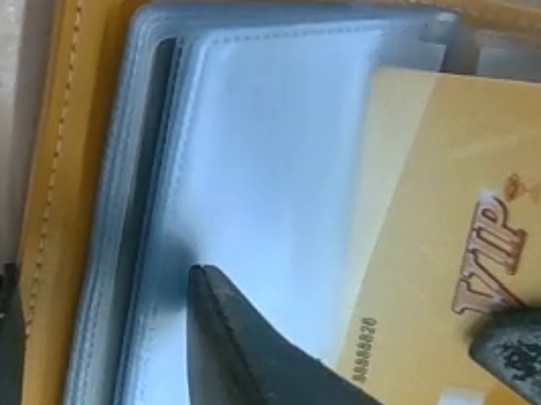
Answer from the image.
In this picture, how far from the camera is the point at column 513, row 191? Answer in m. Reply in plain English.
The depth of the point at column 513, row 191 is 0.170m.

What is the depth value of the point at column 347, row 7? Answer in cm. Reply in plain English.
The distance between the lens and the point at column 347, row 7 is 15.8cm.

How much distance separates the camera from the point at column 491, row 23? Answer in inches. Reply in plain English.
Relative to the camera, the point at column 491, row 23 sits at a depth of 6.8in.

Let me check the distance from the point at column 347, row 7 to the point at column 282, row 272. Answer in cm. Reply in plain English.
The Euclidean distance from the point at column 347, row 7 to the point at column 282, row 272 measures 4.9cm.

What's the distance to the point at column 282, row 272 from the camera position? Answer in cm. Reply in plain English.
The distance between the lens and the point at column 282, row 272 is 16.6cm.

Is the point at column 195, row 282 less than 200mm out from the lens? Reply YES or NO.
YES

